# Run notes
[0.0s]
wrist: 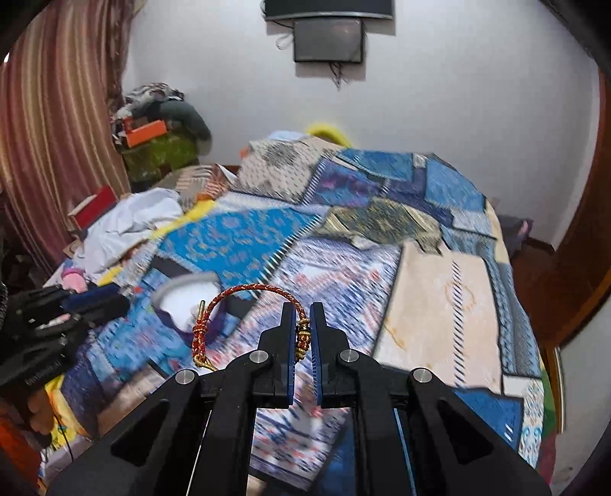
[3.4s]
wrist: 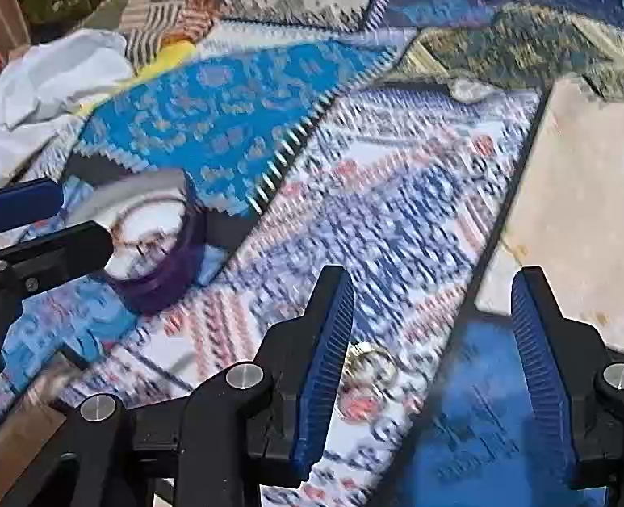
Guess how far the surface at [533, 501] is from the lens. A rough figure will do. Its depth is about 6 in.
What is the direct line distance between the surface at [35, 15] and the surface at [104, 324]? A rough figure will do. My estimate is 70 in.
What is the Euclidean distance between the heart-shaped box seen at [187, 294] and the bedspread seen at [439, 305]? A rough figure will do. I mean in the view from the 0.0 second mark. It comes to 13 in.
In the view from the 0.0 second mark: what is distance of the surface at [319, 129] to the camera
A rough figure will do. The surface at [319, 129] sits about 53 in away.
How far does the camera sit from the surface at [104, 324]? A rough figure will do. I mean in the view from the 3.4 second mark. Estimated at 12 in.
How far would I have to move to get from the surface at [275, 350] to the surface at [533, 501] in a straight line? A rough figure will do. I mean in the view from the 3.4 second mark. That's roughly 5 in.
